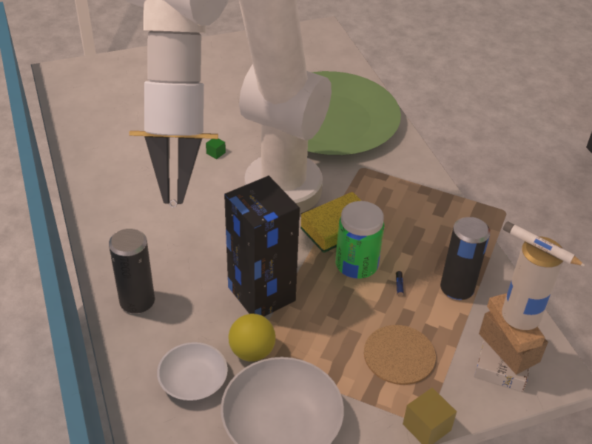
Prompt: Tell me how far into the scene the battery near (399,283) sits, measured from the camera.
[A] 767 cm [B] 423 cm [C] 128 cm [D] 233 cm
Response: C

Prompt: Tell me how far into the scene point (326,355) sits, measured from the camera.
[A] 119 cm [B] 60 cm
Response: A

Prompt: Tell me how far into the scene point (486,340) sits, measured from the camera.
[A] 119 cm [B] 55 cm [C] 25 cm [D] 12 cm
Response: A

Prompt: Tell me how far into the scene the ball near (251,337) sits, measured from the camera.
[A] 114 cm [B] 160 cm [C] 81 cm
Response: A

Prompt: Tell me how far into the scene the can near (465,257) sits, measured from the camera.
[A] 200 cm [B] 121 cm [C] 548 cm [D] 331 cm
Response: B

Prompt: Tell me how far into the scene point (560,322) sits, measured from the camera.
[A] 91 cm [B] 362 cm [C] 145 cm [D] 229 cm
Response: D

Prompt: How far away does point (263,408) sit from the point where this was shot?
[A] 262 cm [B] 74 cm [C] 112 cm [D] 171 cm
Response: C

